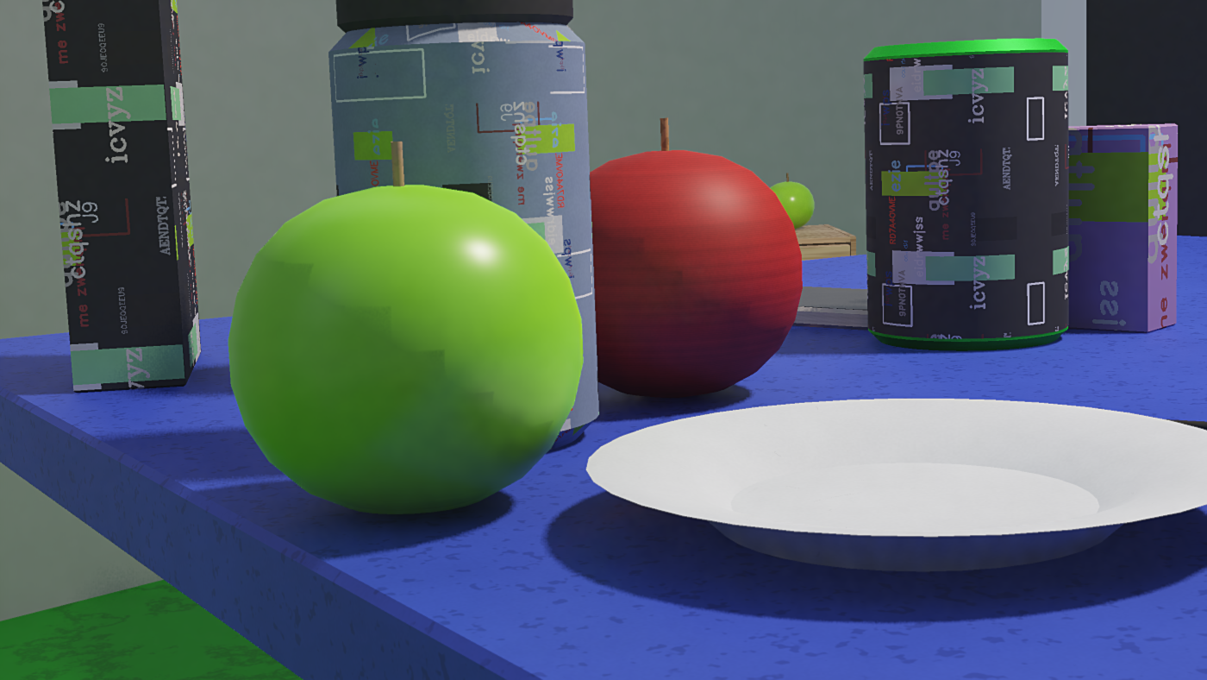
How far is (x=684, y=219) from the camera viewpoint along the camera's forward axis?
49.1cm

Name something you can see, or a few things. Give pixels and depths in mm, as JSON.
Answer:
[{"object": "can", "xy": [966, 193], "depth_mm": 593}]

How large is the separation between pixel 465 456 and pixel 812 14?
4.29m

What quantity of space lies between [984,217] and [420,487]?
0.30 metres

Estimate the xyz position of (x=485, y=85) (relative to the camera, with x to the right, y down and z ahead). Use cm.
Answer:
(-3.0, -6.5, 42.7)

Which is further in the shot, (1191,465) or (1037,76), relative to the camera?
(1037,76)

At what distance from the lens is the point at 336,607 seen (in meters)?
0.34

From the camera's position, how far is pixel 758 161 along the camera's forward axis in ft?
14.38

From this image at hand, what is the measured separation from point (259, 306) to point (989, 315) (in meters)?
0.32

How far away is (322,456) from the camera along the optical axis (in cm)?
35.8

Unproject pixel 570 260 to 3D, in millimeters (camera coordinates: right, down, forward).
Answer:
(-9, -21, 447)

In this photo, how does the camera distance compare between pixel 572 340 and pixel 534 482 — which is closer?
pixel 572 340

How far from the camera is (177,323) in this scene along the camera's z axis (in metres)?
0.59

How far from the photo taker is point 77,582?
305.0cm

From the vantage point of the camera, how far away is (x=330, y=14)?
3.37 m

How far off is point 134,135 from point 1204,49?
0.70m

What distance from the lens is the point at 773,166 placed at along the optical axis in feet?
14.54

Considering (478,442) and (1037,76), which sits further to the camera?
(1037,76)
